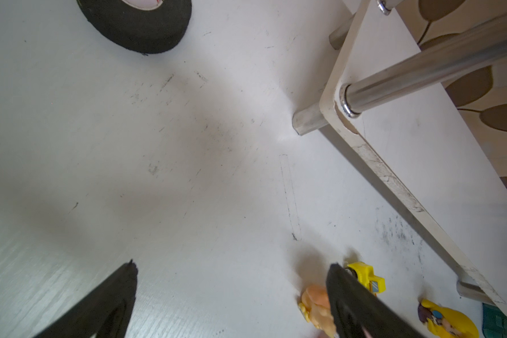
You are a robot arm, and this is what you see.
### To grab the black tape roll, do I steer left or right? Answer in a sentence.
Compared with the jaws, the black tape roll is off to the left.

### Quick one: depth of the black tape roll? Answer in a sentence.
From the viewpoint of this photo, the black tape roll is 14.9 cm away.

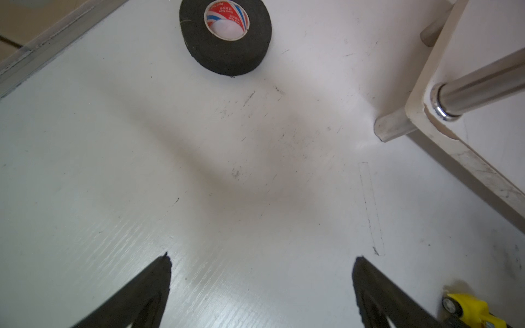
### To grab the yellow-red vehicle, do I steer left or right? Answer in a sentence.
Compared with the jaws, the yellow-red vehicle is off to the right.

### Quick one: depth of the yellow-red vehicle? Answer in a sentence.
From the viewpoint of this photo, the yellow-red vehicle is 17.6 cm away.

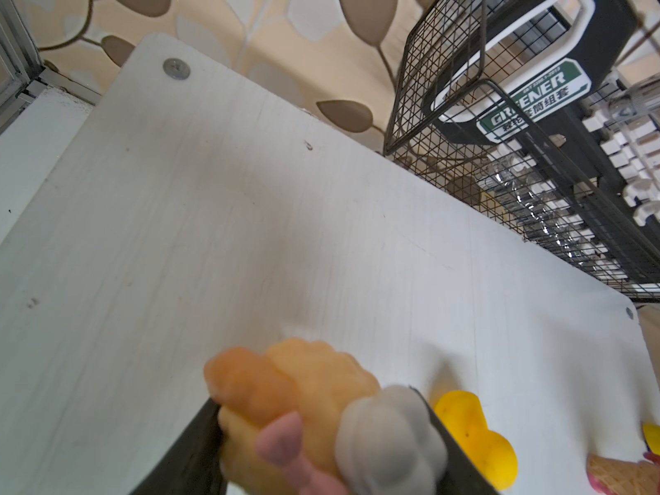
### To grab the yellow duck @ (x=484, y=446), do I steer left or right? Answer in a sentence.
Compared with the jaws, the yellow duck @ (x=484, y=446) is off to the right.

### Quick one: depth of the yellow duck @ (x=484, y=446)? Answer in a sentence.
From the viewpoint of this photo, the yellow duck @ (x=484, y=446) is 13.0 cm away.

